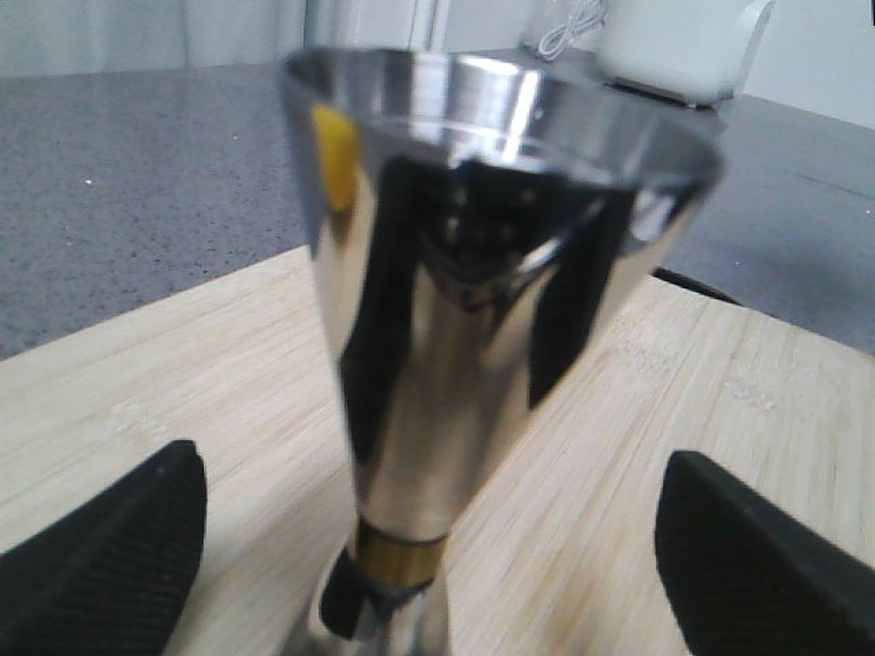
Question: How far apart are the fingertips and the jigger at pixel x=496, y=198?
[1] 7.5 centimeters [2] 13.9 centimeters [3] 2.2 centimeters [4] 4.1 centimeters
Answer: [1] 7.5 centimeters

